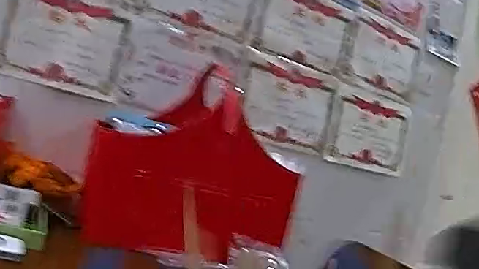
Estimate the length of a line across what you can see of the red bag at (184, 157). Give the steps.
True size ≈ 39.3 cm
Edges: (90, 146), (297, 172)
Apparent size = √((297 − 90)² + (172 − 146)²) = 209 px
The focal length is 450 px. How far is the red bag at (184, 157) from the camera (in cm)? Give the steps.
Depth = focal length × true size ÷ apparent size = 450 × 39.3 ÷ 209 = 84.6 cm
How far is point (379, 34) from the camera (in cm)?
115.6
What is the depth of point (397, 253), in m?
1.29
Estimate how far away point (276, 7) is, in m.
1.03
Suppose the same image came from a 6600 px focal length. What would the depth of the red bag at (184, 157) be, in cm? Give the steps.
Depth = focal length × true size ÷ apparent size = 6600 × 39.3 ÷ 209 = 1241.1 cm
